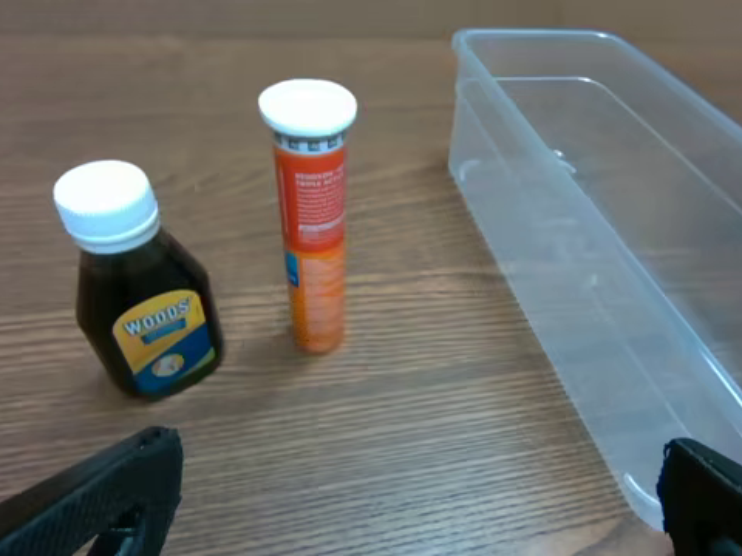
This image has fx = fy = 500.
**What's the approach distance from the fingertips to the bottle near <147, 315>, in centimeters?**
10

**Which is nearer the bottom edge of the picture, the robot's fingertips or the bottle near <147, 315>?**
the robot's fingertips

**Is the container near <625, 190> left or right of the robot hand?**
right

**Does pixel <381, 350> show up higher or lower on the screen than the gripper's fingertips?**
higher

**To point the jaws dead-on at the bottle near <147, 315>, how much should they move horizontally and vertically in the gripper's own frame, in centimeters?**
11 to the left, then 3 down

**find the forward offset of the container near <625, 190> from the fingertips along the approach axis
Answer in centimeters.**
30

